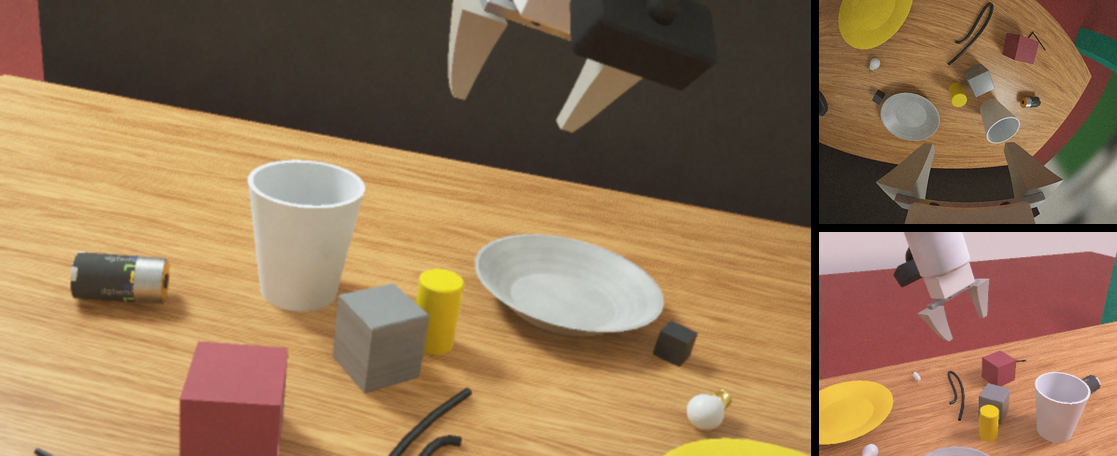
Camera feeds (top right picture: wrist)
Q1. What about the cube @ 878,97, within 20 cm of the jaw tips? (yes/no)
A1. no

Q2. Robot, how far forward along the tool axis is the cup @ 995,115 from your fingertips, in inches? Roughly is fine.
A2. 6 in or so.

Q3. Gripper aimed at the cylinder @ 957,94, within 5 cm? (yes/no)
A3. yes

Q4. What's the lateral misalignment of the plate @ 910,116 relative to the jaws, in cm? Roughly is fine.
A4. Estimate: 15 cm to the left.

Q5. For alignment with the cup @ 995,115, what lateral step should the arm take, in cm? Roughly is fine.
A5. For the cup @ 995,115: 6 cm to the right.

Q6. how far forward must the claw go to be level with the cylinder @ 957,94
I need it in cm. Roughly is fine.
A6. 14 cm from the fingertips.

